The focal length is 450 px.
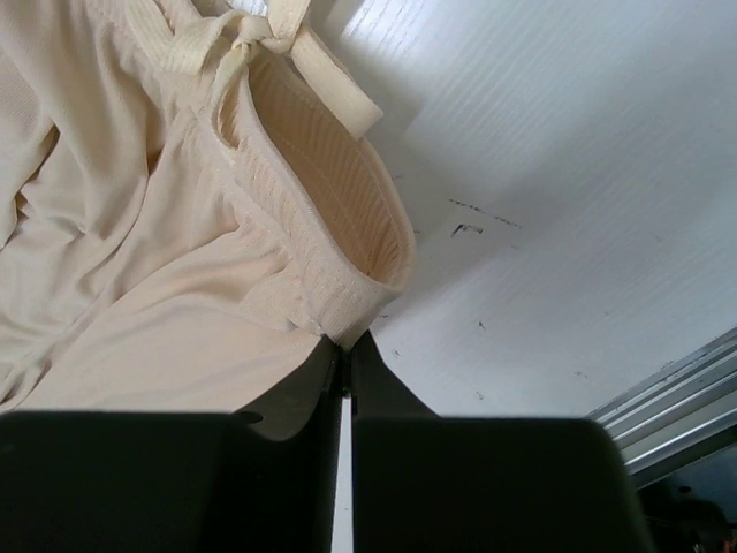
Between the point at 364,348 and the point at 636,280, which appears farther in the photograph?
the point at 636,280

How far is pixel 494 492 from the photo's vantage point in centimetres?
3.0

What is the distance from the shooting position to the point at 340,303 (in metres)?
0.131

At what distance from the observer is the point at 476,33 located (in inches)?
6.76

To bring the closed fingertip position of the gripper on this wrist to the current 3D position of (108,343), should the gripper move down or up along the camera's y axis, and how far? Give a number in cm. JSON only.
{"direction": "down", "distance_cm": 2.2}

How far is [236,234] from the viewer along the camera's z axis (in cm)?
22.3

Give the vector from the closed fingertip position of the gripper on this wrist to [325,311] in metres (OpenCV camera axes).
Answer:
(-0.007, -0.008, -0.016)

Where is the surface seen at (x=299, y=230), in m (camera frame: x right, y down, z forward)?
(-0.023, -0.017, 0.149)

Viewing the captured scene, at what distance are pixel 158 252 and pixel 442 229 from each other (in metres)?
0.151

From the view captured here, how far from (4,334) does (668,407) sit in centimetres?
42.9

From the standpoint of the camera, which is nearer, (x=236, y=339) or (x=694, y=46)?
(x=694, y=46)

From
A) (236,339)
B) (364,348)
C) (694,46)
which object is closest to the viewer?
(364,348)

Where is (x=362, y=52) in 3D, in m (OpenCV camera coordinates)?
(-0.003, -0.095, 0.184)

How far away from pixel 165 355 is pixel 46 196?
0.110 meters

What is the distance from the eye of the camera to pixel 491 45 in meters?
0.173

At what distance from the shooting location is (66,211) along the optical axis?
23.8cm

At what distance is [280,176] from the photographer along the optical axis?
156mm

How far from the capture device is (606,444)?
33 mm

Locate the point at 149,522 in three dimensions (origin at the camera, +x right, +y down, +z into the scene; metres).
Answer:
(-0.014, 0.015, 0.029)

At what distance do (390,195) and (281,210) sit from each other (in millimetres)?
41

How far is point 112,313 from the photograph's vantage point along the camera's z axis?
0.272 m

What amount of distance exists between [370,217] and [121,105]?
5.20 inches

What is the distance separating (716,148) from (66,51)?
274mm

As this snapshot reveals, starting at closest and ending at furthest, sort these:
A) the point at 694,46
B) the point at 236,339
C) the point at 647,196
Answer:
1. the point at 694,46
2. the point at 647,196
3. the point at 236,339

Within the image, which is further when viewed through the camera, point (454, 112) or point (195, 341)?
point (195, 341)

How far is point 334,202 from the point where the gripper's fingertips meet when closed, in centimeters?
5.3

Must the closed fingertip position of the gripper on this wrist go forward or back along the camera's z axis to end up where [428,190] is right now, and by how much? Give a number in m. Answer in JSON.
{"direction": "forward", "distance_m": 0.057}
